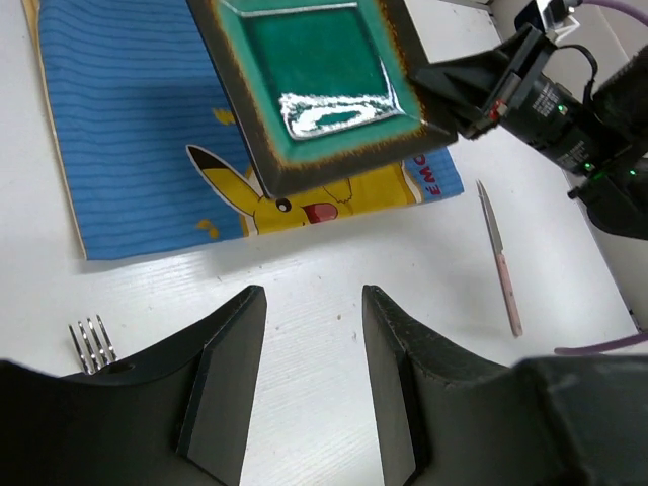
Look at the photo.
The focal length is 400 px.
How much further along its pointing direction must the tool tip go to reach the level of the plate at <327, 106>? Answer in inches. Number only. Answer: 8.9
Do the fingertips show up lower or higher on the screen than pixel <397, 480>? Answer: higher
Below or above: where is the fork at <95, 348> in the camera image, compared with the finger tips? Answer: below
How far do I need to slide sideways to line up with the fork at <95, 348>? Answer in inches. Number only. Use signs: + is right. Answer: -6.9
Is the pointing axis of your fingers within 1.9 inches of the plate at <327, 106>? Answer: no
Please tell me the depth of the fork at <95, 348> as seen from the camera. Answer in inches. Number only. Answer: 12.1
